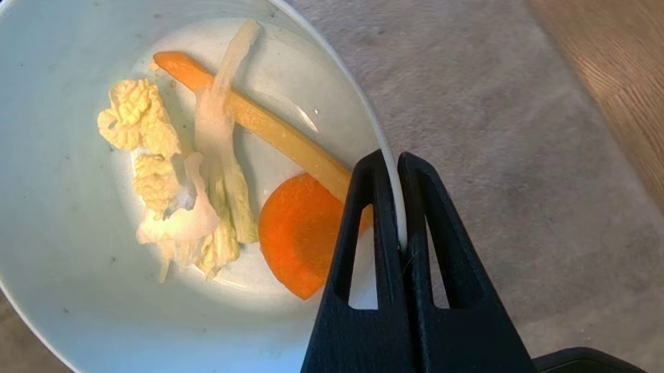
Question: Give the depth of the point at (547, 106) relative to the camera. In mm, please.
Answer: Roughly 699 millimetres from the viewpoint.

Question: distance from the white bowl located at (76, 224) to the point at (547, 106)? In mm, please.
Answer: The distance is about 702 millimetres.

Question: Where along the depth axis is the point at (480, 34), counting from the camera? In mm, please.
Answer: Maybe 707 millimetres.

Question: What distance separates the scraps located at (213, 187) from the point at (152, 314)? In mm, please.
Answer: It comes to 49 millimetres.

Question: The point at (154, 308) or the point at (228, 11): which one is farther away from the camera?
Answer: The point at (154, 308) lies farther out.

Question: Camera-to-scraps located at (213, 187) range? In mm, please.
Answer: 154 millimetres, roughly.

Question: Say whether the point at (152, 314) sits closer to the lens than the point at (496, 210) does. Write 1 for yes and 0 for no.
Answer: 1

